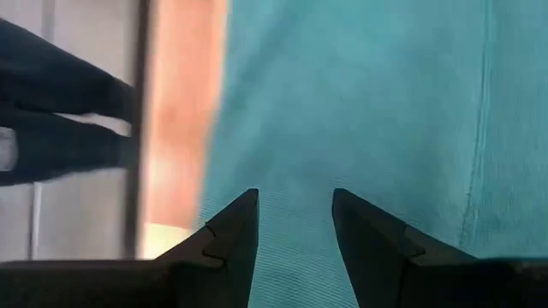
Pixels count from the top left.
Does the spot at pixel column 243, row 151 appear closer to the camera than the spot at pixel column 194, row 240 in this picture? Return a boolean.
false
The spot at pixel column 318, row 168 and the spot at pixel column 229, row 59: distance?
8.4 cm
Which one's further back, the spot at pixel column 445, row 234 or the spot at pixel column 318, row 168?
the spot at pixel column 318, row 168
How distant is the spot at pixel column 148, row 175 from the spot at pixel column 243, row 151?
7.4 cm
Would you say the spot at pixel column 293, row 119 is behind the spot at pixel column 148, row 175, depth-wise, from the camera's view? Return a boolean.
false
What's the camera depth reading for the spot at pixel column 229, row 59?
16.4 cm
